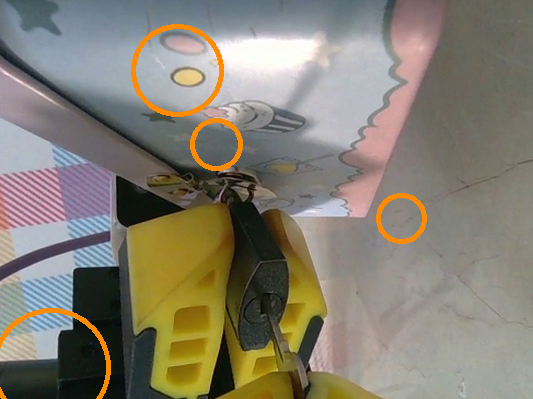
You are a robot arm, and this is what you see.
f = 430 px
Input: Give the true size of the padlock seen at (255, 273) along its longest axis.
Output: 0.041 m
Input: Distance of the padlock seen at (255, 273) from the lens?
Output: 0.108 m
